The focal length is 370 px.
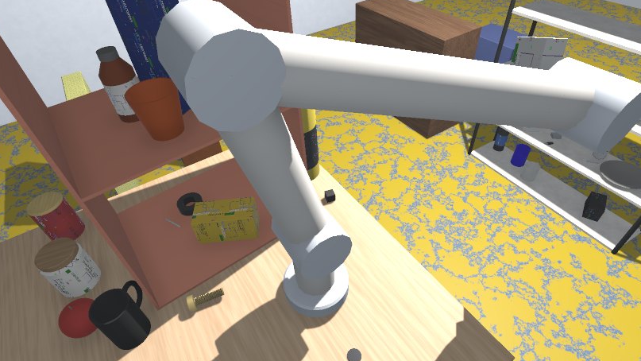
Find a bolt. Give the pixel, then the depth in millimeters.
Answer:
(202, 299), 708 millimeters

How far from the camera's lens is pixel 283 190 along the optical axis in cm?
46.9

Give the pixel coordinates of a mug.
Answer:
(127, 323)

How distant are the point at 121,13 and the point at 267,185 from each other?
0.355 meters

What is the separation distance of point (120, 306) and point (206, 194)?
1.110 ft

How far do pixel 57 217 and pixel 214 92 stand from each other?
698mm

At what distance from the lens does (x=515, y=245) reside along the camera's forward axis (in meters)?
1.808

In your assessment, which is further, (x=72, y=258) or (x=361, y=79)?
(x=72, y=258)

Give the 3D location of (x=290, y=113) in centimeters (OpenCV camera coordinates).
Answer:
(-5.8, -12.7, 69.7)

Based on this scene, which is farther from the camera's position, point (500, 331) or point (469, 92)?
point (500, 331)

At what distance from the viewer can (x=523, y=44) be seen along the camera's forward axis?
2.389 ft

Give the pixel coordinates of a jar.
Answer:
[67,267]

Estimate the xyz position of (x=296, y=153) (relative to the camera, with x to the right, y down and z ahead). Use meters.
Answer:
(-0.031, -0.034, 0.464)

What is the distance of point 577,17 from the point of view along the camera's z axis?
1.609 meters

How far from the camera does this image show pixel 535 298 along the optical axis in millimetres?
1607

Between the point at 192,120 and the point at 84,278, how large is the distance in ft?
1.334

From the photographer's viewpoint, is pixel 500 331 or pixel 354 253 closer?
pixel 354 253

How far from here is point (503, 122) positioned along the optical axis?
0.470 metres

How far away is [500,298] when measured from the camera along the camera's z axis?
5.296 feet

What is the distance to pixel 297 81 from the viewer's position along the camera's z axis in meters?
0.359
